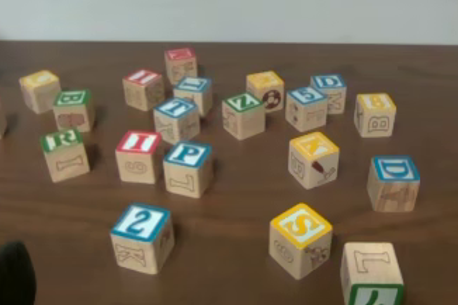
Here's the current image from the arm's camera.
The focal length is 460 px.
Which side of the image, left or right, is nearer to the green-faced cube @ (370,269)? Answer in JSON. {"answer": "right"}
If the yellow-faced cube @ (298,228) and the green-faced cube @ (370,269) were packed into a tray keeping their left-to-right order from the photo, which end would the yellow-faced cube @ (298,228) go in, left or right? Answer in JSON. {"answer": "left"}
